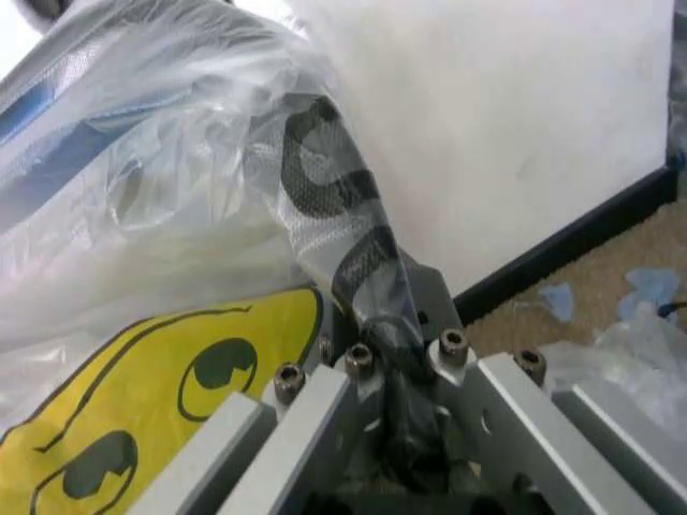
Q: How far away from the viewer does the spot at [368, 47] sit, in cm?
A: 34.8 centimetres
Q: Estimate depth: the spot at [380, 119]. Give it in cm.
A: 38.2 centimetres
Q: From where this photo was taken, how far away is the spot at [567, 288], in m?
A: 0.492 metres
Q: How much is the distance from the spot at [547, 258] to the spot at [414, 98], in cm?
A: 28.2 centimetres
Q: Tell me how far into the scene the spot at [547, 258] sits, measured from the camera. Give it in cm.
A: 50.3 centimetres
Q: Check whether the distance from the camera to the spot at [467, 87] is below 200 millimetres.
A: no
